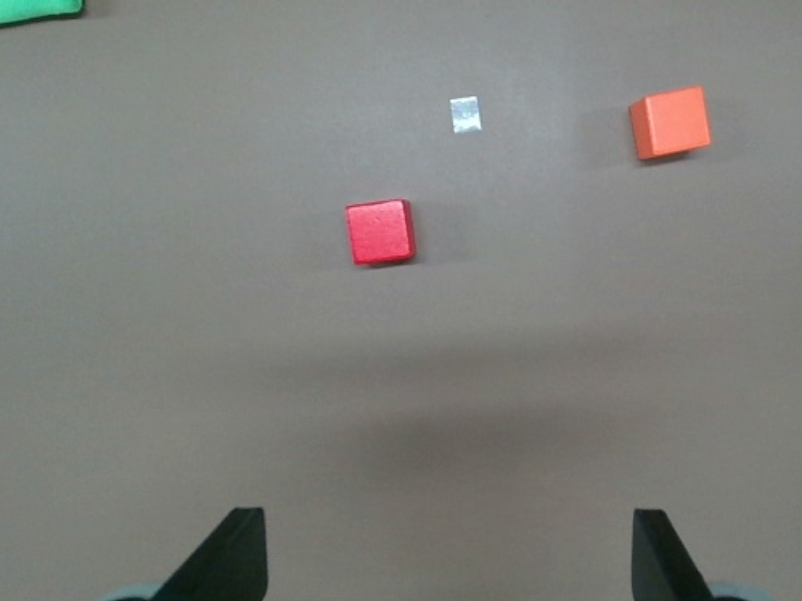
Operator: Gripper stays still; the red block at pixel x=380, y=225 moves. Left or right in the image to align?
A. right B. left
Robot: A
Operator: What vertical direction in the picture is the red block at pixel x=380, y=225 from the orange cube at pixel x=669, y=121, up or down?
A. up B. down
Robot: B
Operator: To place the orange cube at pixel x=669, y=121 at the horizontal centre of the image, should we move it left or right?
A. right B. left
Robot: B
